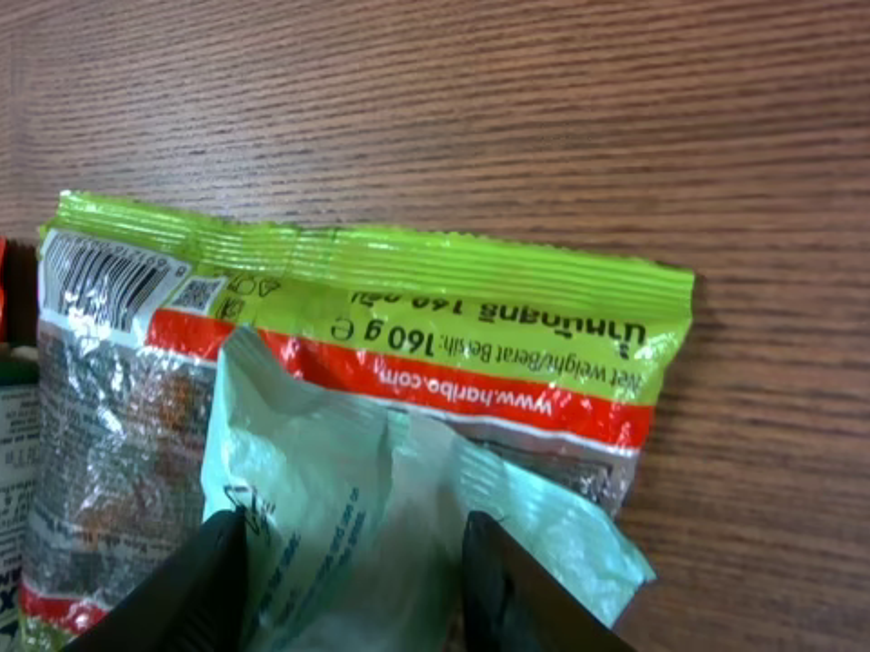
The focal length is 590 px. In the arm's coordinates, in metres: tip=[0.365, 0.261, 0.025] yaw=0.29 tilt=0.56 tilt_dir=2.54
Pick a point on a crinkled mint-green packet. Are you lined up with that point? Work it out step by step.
Crinkled mint-green packet: pixel (356, 480)
Spot straight below the gripper: (351, 539)
Gap right in the image ≈ 0.001 m
Gap up in the image ≈ 0.010 m
Image right, in the arm's axes = (cos(yaw), sin(yaw)) = (cos(0.29), sin(0.29)) = (0.958, 0.286)
Image up, in the arm's axes = (-sin(yaw), cos(yaw)) = (-0.286, 0.958)
Move = gap right · image right + gap up · image up = 0.001 · (0.958, 0.286) + 0.010 · (-0.286, 0.958) = (-0.002, 0.010) m
Target = tip + move = (0.365, 0.261) + (-0.002, 0.010) = (0.363, 0.271) m
Distance to move = √((-0.002)² + 0.010²) = 0.010 m
Lined up (within 0.02 m)? 0.010 < 0.02, so yes
